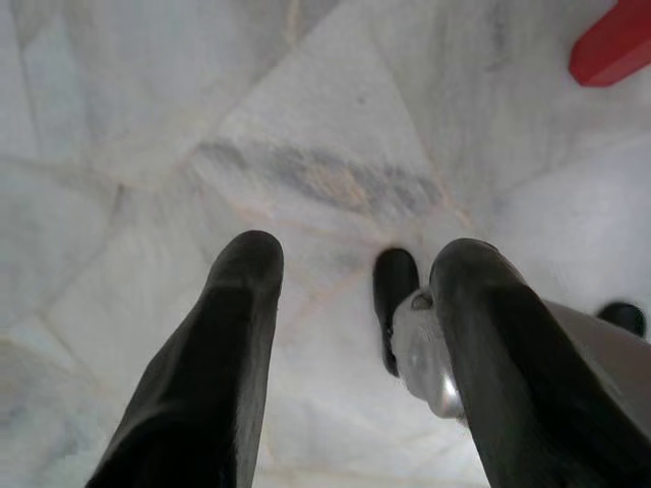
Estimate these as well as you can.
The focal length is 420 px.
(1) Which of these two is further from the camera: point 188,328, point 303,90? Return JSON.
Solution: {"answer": "point 303,90"}
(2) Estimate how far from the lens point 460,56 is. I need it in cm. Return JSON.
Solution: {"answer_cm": 61}
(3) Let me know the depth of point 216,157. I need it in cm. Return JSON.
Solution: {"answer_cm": 66}
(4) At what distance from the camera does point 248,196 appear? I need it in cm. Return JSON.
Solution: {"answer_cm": 66}
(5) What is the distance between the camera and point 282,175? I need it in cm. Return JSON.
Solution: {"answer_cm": 65}
